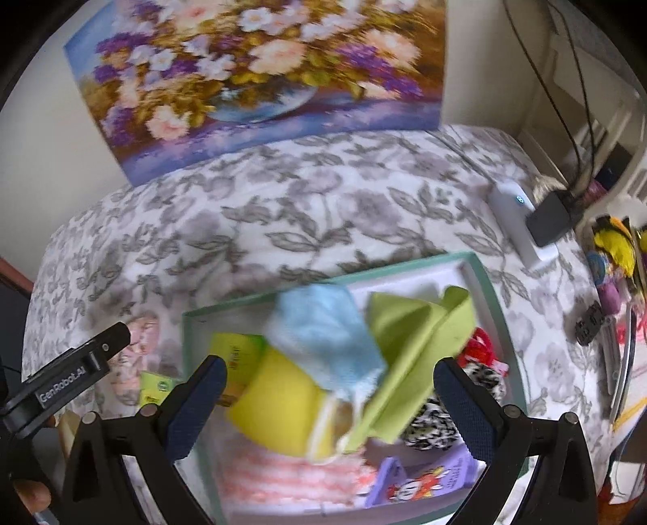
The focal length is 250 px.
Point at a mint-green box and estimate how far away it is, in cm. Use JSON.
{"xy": [495, 308], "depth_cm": 18.9}
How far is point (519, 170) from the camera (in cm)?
28.8
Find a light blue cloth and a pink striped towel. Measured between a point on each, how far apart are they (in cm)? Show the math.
Light blue cloth: at (323, 327), depth ≈ 15.0 cm
Pink striped towel: at (291, 472), depth ≈ 14.8 cm
Gap across the image ≈ 12.0 cm
Depth gap = 15.0 - 14.8 = 0.2 cm
Distance = sqrt(gap across the image^2 + depth gap^2) = sqrt(12.0^2 + 0.2^2) = 12.0 cm
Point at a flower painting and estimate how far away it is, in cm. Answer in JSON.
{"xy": [250, 80], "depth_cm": 24.7}
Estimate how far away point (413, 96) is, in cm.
27.6
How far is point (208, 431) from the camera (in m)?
0.189
